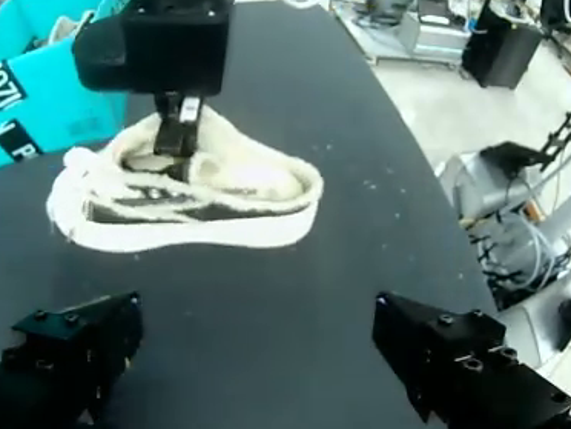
Operator: please estimate depth for point (468, 308)
I need it in inches.
Robot: That's 12.0 in.
Operator: Who's farther from the camera here, point (227, 422) or point (352, 0)?
Robot: Point (352, 0) is further.
Operator: How far from the camera would you say point (519, 76) is in inches?
Robot: Looks like 69.9 in.
Operator: Based on this photo, what's the distance between point (227, 422) and point (215, 337) in inches?
Robot: Around 3.2 in, point to point.
Operator: what depth is point (174, 340) at
I need it in inches.
Robot: Roughly 10.7 in.
Operator: What distance separates point (215, 337) from the camera in inches?
Robot: I'd estimate 10.9 in.
Operator: distance from camera to point (462, 83) in inches?
Robot: Looks like 71.6 in.
